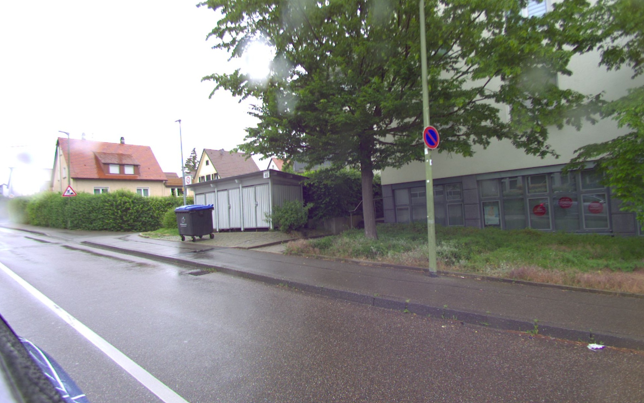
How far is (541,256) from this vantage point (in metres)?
6.40

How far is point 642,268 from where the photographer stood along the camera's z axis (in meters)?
5.46

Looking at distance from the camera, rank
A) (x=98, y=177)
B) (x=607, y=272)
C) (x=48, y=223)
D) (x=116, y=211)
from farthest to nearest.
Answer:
1. (x=98, y=177)
2. (x=48, y=223)
3. (x=116, y=211)
4. (x=607, y=272)

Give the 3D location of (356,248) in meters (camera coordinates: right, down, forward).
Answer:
(0.85, 1.13, 8.31)

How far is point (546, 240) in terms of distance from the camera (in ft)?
27.6

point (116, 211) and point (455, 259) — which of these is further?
point (116, 211)

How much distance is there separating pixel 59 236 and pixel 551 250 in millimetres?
22736

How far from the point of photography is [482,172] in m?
11.3

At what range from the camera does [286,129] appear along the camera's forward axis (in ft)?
27.5

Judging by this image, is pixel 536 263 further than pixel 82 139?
No

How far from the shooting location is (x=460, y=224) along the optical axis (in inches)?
469

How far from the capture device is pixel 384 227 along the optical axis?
1188cm

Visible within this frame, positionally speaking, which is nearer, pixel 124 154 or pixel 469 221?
pixel 469 221

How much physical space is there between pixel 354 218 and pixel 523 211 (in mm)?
6287

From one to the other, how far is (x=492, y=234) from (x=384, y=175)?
5.09 m

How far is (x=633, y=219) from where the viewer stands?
355 inches

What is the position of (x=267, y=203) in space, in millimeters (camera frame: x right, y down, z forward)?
(-2090, 65, 12769)

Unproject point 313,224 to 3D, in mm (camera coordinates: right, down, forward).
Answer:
(-369, 927, 14014)

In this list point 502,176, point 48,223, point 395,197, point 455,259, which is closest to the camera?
point 455,259

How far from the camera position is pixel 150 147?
49.9 meters

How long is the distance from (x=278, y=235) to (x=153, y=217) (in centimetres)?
1417

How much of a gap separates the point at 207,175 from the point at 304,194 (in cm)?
4397

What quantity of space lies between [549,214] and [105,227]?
2307cm
